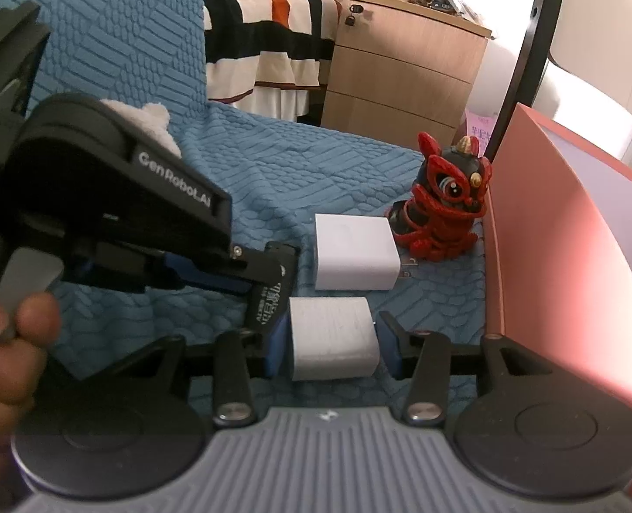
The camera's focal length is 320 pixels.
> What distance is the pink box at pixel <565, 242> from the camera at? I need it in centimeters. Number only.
12.7
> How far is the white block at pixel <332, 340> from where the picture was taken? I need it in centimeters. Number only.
13.1
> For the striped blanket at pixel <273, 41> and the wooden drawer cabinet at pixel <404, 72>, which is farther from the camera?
wooden drawer cabinet
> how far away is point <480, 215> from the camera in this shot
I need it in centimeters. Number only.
19.8
